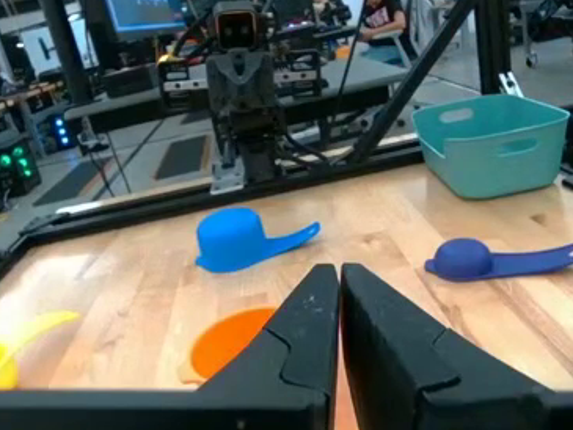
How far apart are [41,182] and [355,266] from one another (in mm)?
5298

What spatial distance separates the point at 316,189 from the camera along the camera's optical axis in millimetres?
739

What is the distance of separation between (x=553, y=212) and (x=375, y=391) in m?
0.51

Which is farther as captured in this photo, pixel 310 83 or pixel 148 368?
pixel 310 83

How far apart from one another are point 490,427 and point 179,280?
0.54m

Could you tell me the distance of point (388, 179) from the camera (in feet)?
2.33

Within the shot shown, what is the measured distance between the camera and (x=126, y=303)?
0.53 meters

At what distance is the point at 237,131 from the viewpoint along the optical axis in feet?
2.39

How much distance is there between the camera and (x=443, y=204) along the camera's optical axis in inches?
23.54

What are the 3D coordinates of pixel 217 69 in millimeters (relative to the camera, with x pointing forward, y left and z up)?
(546, 74, 156)

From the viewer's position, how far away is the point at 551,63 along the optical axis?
4.62 m

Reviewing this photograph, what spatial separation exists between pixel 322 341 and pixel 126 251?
632mm

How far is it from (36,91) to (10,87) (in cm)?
24.0

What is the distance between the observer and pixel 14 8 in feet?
16.44

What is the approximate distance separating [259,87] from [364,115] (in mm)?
659

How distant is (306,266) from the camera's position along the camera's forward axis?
0.53 meters

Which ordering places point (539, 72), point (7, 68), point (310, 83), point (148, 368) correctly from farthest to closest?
point (7, 68)
point (539, 72)
point (310, 83)
point (148, 368)

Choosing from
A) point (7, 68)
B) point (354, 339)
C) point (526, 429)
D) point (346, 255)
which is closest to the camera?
point (526, 429)

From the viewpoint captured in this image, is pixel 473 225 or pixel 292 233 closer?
pixel 473 225

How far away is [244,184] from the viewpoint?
76.6 centimetres

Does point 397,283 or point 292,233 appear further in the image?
point 292,233

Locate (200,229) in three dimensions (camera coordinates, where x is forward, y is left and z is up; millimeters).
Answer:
(559, 94, -16)

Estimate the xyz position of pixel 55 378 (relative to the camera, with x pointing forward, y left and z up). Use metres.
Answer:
(0.429, 0.194, -0.138)
